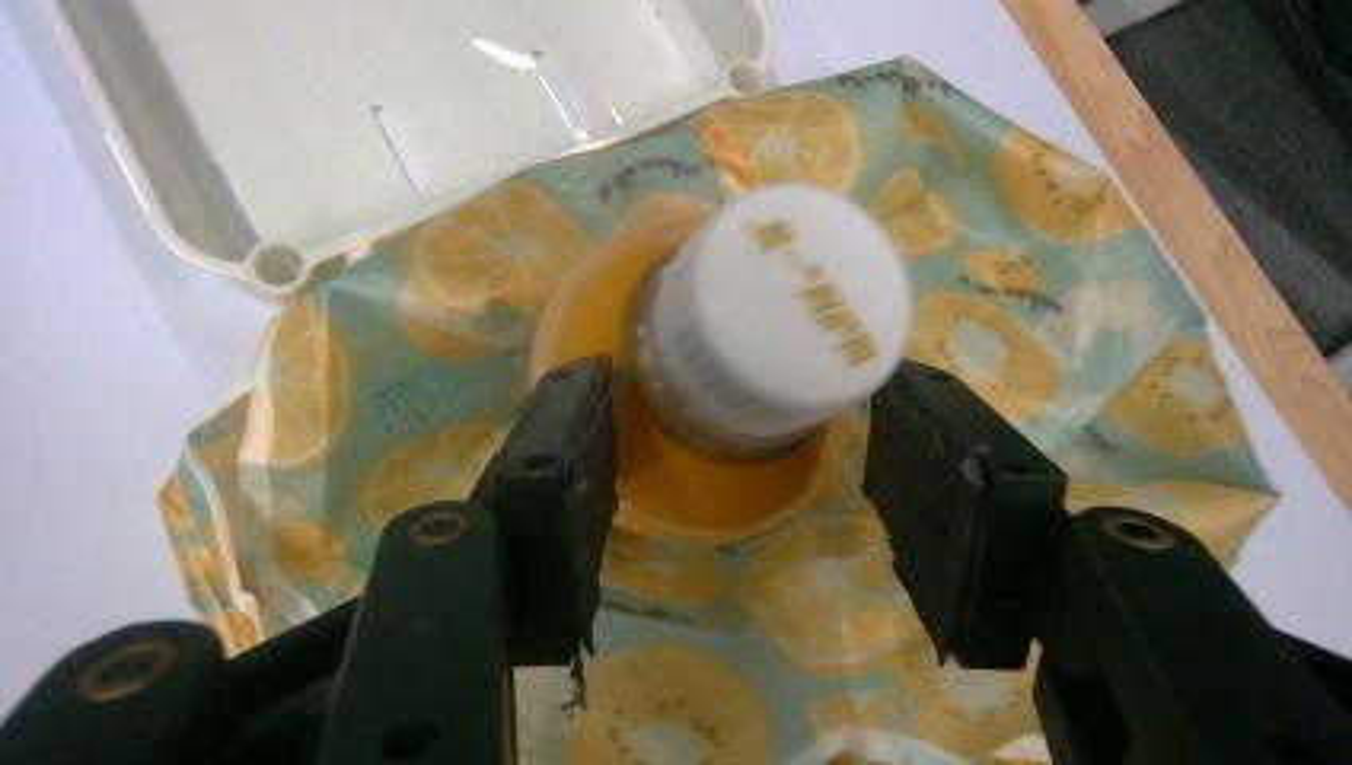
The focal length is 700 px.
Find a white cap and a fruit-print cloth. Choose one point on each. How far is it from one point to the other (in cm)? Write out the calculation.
White cap: at (773, 329), depth ≈ 7.6 cm
Fruit-print cloth: at (763, 664), depth ≈ 16.6 cm
Difference in the image plane ≈ 7.4 cm
Depth difference = 16.6 − 7.6 = 9.0 cm
Distance = √(difference in the image plane² + depth difference²) = √(7.4² + 9.0²) = 11.7 cm
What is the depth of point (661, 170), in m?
0.200
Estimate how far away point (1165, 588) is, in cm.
6.0
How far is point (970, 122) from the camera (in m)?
0.215
